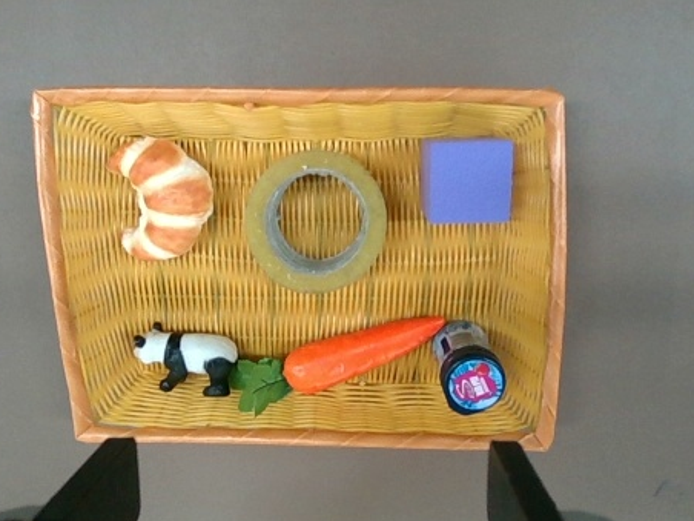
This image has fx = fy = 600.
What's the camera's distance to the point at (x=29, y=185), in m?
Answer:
0.516
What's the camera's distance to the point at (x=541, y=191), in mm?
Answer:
452
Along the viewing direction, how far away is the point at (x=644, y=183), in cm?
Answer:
50.0
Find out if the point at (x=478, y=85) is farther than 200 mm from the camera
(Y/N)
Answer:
Y
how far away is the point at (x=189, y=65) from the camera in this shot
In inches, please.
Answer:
19.3
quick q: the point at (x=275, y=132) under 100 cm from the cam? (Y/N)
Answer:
Y
